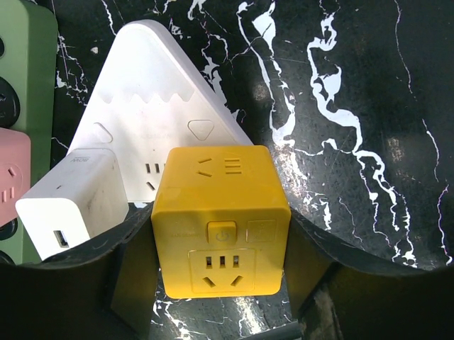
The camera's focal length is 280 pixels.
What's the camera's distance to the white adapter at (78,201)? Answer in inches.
5.2
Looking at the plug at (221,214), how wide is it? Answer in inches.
2.2
